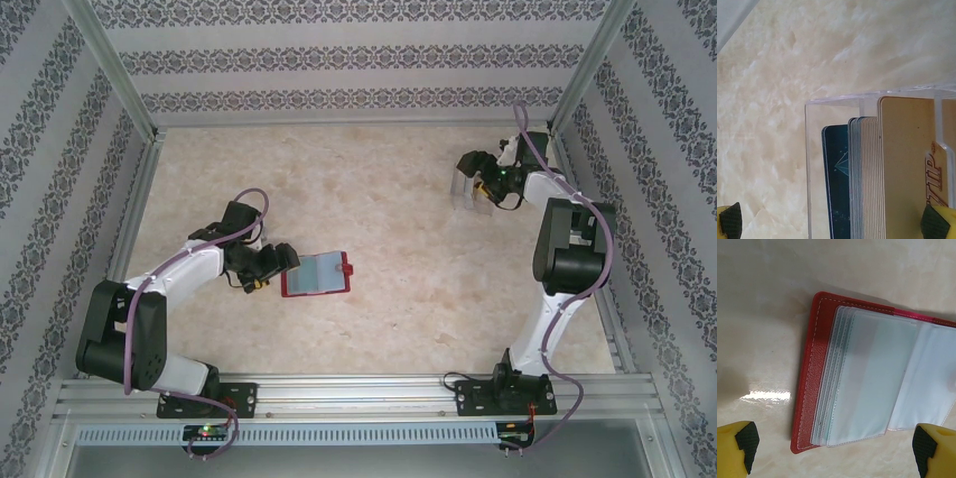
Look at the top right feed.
**Still short of the card holder at <817, 162> after the jaws advance 8 cm straight ahead? Answer yes or no.**
Yes

**If the gripper were to line up with the card holder at <817, 162>, would it shift left or right?**
left

